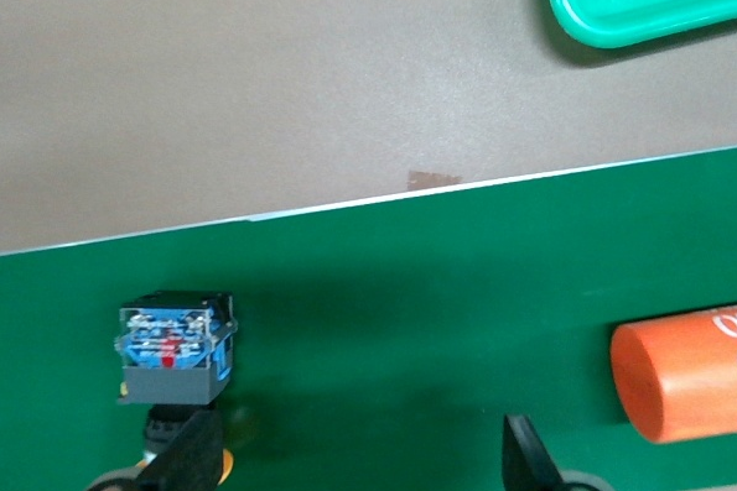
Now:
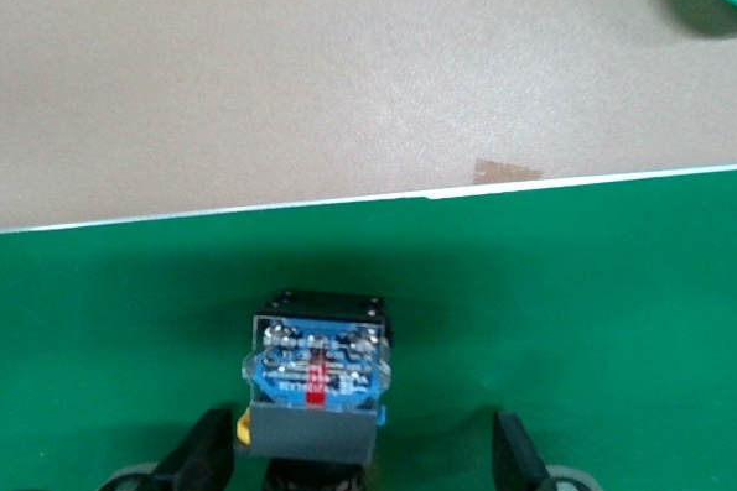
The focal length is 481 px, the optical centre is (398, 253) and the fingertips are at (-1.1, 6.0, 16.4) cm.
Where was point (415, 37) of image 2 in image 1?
[355, 79]
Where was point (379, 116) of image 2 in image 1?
[331, 142]
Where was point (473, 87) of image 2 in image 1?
[402, 115]
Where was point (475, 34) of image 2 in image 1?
[401, 74]
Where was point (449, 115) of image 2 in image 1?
[385, 138]
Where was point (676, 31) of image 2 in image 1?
[556, 63]
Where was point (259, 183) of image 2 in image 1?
[239, 199]
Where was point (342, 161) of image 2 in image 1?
[304, 178]
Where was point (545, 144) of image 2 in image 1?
[462, 155]
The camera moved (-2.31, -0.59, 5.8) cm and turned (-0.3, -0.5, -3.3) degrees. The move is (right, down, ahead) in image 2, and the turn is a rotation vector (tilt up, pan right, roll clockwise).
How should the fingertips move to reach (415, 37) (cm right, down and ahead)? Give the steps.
Same point in image 1: (355, 79)
Lens distortion: small
Corrected for the turn = (355, 79) rotated by (0.3, 0.5, 3.3) degrees = (369, 74)
Shift in x = 369 − 415 = -46 px
Pixels from centre = 369 − 398 = -29 px
Depth = (focal length × move right − pixels from centre × move ahead) ÷ shift = (481 × (-2.31) − (-29) × 5.8) ÷ (-46) = (-1111.11 − (-168.2)) ÷ (-46) = -942.91 ÷ (-46) = 20.5 cm
Right of the camera = (x − centre x) × depth ÷ focal length = (415 − 398) × 20.5 ÷ 481 = 0.7 cm
Down from the camera = (y − centre y) × depth ÷ focal length = (37 − 253) × 20.5 ÷ 481 = -9.2 cm
From the fingertips = (right, down, depth) − fingertips = (0.7, -9.2, 20.5) − (-1.1, 6.0, 16.4) = (1.8, -15.2, 4.1) cm
If I closed now, would that point be between the fingertips? no
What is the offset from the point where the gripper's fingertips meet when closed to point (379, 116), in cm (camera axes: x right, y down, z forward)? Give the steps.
Same point in image 1: (331, 142)
Lens distortion: small
Corrected for the turn = (331, 142) rotated by (0.3, 0.5, 3.3) degrees = (342, 136)
Shift in x = 342 − 379 = -37 px
Pixels from centre = 342 − 398 = -56 px
Depth = (focal length × move right − pixels from centre × move ahead) ÷ shift = (481 × (-2.31) − (-56) × 5.8) ÷ (-37) = (-1111.11 − (-324.8)) ÷ (-37) = -786.31 ÷ (-37) = 21.3 cm
Right of the camera = (x − centre x) × depth ÷ focal length = (379 − 398) × 21.3 ÷ 481 = -0.8 cm
Down from the camera = (y − centre y) × depth ÷ focal length = (116 − 253) × 21.3 ÷ 481 = -6.1 cm
From the fingertips = (right, down, depth) − fingertips = (-0.8, -6.1, 21.3) − (-1.1, 6.0, 16.4) = (0.3, -12.1, 4.9) cm
If I closed now, would that point be between the fingertips? no
